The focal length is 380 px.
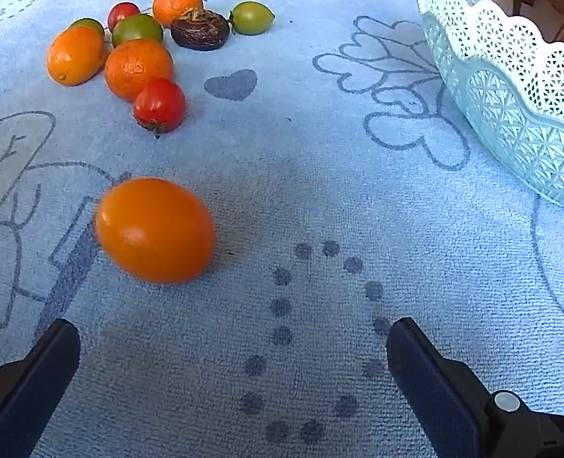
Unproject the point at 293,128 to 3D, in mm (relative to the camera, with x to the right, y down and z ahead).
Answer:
(7, -52, 194)

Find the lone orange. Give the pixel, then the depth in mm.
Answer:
[154,229], 115 mm

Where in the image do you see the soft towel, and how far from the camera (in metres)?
(358, 195), 0.168 metres

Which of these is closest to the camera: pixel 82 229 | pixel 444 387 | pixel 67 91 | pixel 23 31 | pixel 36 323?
pixel 444 387

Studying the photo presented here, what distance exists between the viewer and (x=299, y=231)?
0.509 feet

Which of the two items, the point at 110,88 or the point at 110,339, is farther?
the point at 110,88

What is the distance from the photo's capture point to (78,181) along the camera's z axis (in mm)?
158

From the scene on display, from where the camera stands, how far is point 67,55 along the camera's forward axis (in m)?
0.186

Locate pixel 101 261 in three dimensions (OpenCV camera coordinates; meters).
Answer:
(-0.070, 0.013, 0.136)

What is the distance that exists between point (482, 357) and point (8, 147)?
0.811 feet

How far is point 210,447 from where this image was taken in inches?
4.01

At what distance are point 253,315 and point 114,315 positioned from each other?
5.0 cm

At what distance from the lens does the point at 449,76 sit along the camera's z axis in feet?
0.549

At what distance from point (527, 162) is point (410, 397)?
0.389ft

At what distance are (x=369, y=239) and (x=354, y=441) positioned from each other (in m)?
0.079

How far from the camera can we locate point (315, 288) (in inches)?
5.50

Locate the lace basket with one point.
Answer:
[549, 109]

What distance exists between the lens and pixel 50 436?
0.093 metres

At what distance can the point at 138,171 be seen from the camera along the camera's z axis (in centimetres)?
16.6

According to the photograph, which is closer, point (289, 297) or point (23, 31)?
point (289, 297)
